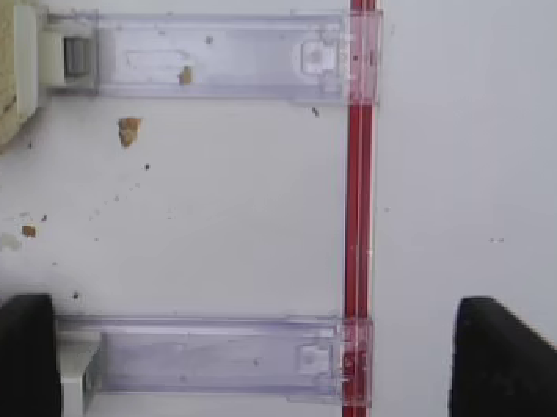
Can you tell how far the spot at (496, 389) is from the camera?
about 10.3 cm

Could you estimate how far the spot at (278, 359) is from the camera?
about 34.1 cm

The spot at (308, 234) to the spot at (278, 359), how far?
about 5.7 cm

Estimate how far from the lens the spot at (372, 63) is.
about 31.1 cm

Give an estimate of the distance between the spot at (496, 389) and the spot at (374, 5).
about 23.0 cm

